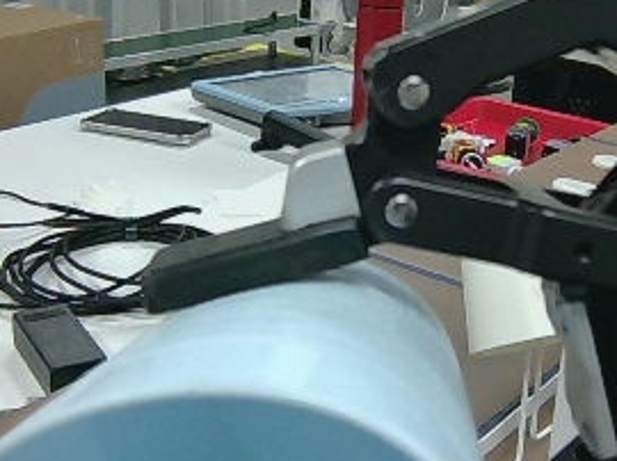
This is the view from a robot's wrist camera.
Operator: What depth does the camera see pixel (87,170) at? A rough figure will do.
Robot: That's 132 centimeters.
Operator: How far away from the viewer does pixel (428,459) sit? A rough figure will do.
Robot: I'd say 13 centimeters.
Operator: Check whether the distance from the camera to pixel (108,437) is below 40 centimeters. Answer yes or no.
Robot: yes
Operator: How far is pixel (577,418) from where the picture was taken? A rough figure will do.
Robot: 19 centimeters, roughly.
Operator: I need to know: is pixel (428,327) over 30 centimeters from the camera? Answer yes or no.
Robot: no
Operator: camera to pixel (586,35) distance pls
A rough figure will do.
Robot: Somewhere near 17 centimeters.
